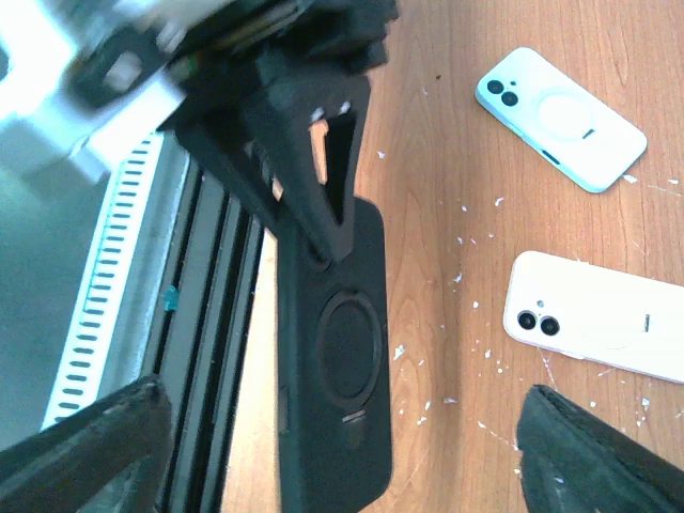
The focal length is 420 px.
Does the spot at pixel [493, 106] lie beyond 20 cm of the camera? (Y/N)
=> Y
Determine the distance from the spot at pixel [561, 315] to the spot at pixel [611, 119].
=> around 19.2 cm
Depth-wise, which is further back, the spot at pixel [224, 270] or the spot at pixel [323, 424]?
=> the spot at pixel [224, 270]
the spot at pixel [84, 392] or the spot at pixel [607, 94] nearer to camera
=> the spot at pixel [84, 392]
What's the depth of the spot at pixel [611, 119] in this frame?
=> around 37.7 cm
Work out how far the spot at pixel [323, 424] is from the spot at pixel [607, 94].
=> around 41.2 cm
